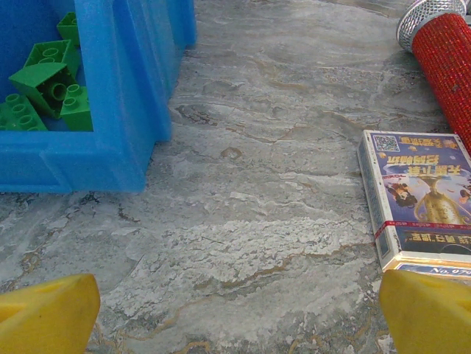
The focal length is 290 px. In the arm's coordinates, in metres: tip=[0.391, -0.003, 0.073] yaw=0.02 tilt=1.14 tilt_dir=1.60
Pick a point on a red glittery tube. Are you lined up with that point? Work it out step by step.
Red glittery tube: at (442, 42)
Spot straight below the gripper: (243, 328)
Offset right in the image ~ 0.157 m
Offset up in the image ~ 0.183 m
Image right, in the arm's axes = (cos(yaw), sin(yaw)) = (cos(0.02), sin(0.02)) = (1.000, 0.020)
Image up, in the arm's axes = (-sin(yaw), cos(yaw)) = (-0.020, 1.000)
Move = offset right * image right + offset up * image up = 0.157 * (1.000, 0.020) + 0.183 * (-0.020, 1.000) = (0.153, 0.186) m
Goal = tip + move = (0.391, -0.003) + (0.153, 0.186) = (0.544, 0.183) m
Distance to move = sqrt(0.153**2 + 0.186**2) = 0.241 m
Lined up (within 0.02 m)? 0.241 >= 0.02, so no
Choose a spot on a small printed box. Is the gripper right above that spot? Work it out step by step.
Small printed box: at (416, 173)
Spot straight below the gripper: (243, 328)
Offset right in the image ~ 0.102 m
Offset up in the image ~ 0.074 m
Image right, in the arm's axes = (cos(yaw), sin(yaw)) = (cos(0.02), sin(0.02)) = (1.000, 0.020)
Image up, in the arm's axes = (-sin(yaw), cos(yaw)) = (-0.020, 1.000)
Move = offset right * image right + offset up * image up = 0.102 * (1.000, 0.020) + 0.074 * (-0.020, 1.000) = (0.101, 0.076) m
Goal = tip + move = (0.391, -0.003) + (0.101, 0.076) = (0.492, 0.073) m
Distance to move = sqrt(0.101**2 + 0.076**2) = 0.126 m
Lined up (within 0.02 m)? 0.126 >= 0.02, so no
